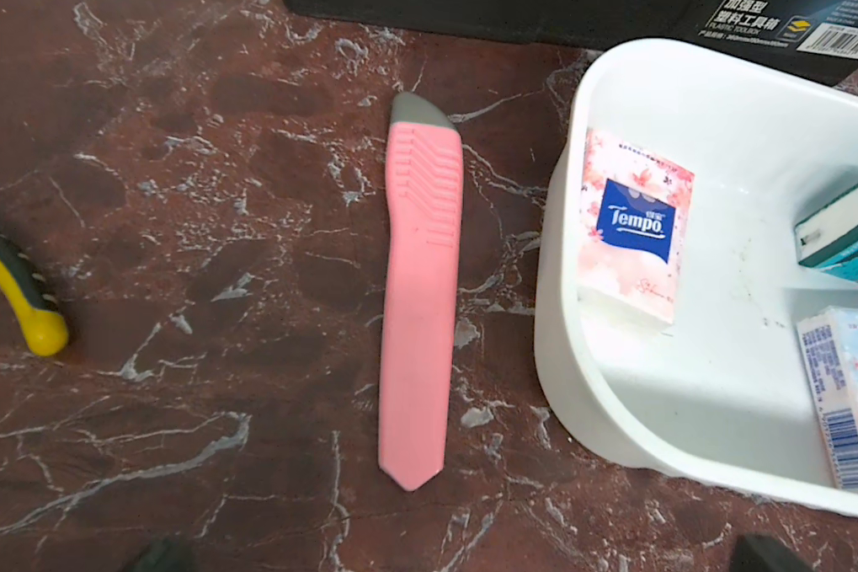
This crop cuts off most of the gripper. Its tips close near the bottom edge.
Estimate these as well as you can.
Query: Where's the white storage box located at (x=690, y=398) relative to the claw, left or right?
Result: For the white storage box, it's right.
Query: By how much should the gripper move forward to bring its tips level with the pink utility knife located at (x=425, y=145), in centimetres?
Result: Around 17.9 centimeters forward.
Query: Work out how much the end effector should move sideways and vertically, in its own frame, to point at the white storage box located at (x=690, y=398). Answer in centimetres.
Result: Shift 9.9 centimeters to the right and 7.9 centimeters down.
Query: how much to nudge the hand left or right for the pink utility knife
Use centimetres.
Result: Approximately 1.5 centimeters to the left.
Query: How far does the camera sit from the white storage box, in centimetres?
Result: About 24.3 centimeters.
